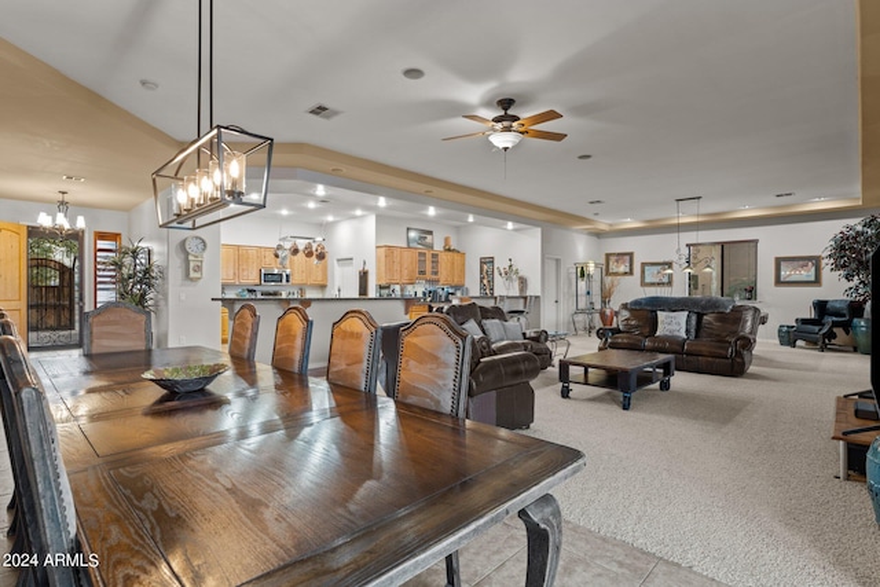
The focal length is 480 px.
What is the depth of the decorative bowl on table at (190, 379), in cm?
211.3
